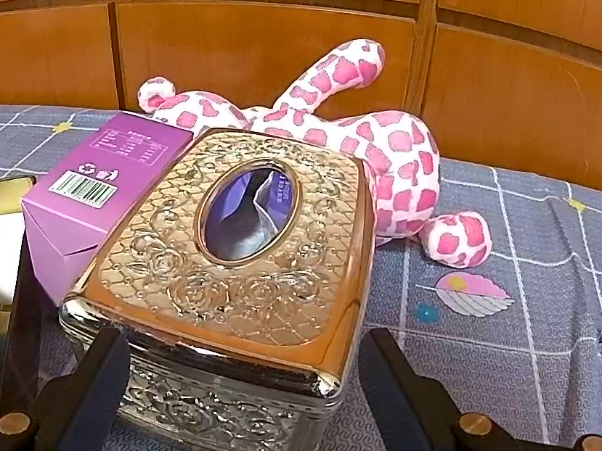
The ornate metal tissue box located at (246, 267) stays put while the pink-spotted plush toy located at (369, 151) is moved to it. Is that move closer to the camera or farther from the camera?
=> closer
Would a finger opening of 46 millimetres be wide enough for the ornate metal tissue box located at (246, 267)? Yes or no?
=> no
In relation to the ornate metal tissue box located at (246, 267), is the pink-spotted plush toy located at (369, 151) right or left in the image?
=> right
